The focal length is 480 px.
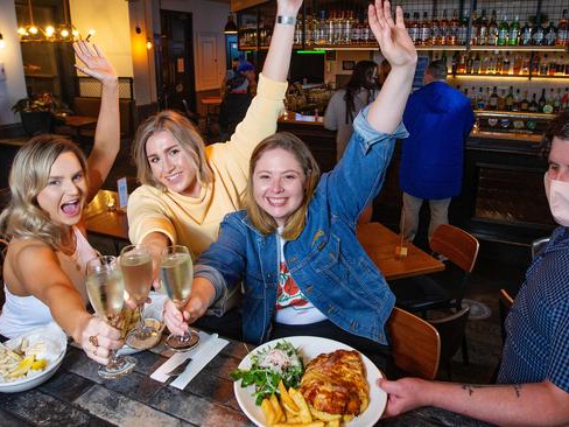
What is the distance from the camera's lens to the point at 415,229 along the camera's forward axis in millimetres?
4711

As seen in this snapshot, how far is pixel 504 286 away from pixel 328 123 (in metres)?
2.42

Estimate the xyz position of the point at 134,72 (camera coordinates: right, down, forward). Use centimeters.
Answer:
(-320, -301, 1033)

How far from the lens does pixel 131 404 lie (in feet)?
4.22

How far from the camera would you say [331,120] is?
519cm

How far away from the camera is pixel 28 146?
1.82 metres

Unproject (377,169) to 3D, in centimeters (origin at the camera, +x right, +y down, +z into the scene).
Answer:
(33, -16, 173)

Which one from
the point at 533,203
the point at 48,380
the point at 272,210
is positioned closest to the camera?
the point at 48,380

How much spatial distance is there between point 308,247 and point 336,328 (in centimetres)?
36

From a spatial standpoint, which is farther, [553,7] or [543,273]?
[553,7]

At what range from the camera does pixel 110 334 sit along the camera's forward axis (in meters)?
1.19

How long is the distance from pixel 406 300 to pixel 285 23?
163 cm

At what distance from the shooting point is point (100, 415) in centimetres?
125

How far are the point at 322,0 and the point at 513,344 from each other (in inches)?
253

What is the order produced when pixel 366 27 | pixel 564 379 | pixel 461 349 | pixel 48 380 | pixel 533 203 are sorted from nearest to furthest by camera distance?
pixel 564 379 → pixel 48 380 → pixel 461 349 → pixel 533 203 → pixel 366 27

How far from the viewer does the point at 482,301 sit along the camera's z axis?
380 cm

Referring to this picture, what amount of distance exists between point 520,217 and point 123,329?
423 centimetres

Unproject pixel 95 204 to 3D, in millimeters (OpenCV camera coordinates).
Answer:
(-1437, -67, 3668)

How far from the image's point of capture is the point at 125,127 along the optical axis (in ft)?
31.8

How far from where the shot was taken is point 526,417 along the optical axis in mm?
1178

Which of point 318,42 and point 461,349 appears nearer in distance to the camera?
point 461,349

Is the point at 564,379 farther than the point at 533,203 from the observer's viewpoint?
No

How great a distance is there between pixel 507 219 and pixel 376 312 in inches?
128
